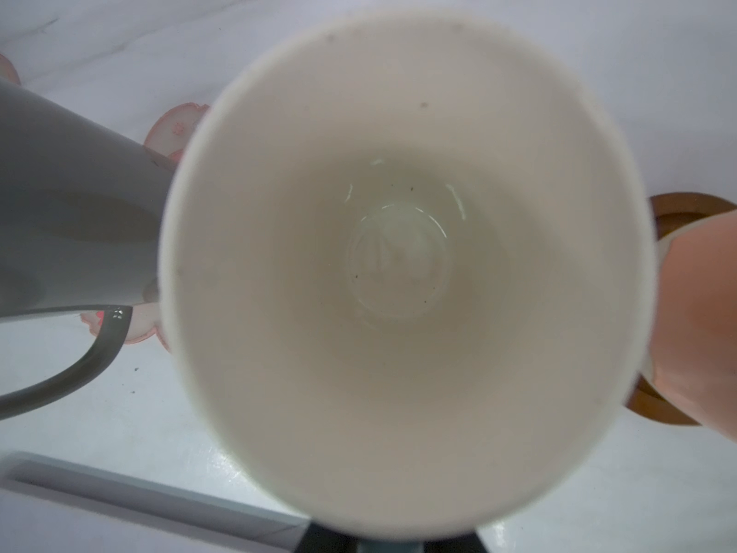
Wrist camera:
The dark brown disc coaster @ (673, 209) appears at a camera distance of 0.146 m.
Between the surface at (712, 229) and the surface at (144, 308), the one that comes first in depth is the surface at (712, 229).
The depth at the surface at (58, 306) is 0.121 m.
